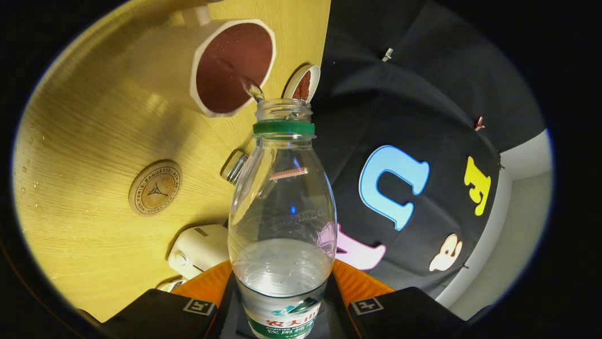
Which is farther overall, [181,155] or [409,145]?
[409,145]

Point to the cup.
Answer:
(231, 67)

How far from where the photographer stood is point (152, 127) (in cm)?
15.8

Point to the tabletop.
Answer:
(97, 138)

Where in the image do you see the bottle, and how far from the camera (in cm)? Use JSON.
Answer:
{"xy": [282, 218], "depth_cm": 8.3}

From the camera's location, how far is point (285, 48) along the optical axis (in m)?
0.324

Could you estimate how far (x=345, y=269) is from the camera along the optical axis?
102 mm

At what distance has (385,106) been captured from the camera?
2.564ft

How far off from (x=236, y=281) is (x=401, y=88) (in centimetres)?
107.0

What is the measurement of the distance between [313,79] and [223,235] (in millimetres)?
581

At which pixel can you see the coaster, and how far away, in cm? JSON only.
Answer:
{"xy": [155, 187], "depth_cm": 19.4}

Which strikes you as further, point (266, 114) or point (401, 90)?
point (401, 90)

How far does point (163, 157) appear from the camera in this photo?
0.638 ft

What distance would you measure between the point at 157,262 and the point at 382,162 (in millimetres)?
816

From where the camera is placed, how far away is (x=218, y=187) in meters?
0.395

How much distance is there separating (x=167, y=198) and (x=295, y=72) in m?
0.462

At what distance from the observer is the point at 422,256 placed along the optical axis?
25.08 inches

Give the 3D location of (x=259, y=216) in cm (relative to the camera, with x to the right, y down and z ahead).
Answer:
(-2.0, 2.6, 8.4)

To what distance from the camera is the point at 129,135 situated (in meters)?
0.128

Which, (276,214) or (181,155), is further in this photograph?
(181,155)

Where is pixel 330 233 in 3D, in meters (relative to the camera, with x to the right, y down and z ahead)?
(0.016, 0.038, 0.092)
